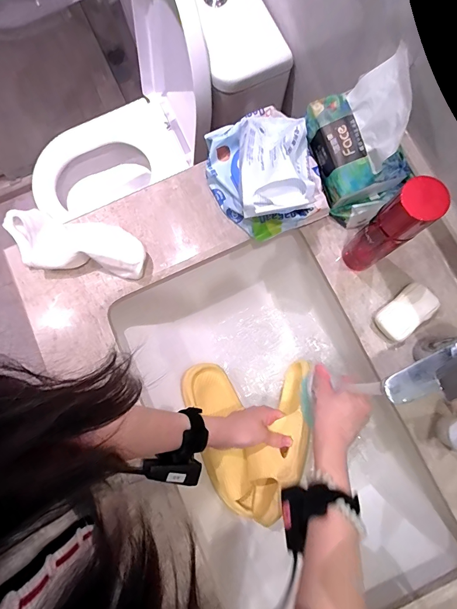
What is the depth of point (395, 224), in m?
0.367
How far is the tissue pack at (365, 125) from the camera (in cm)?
43.7
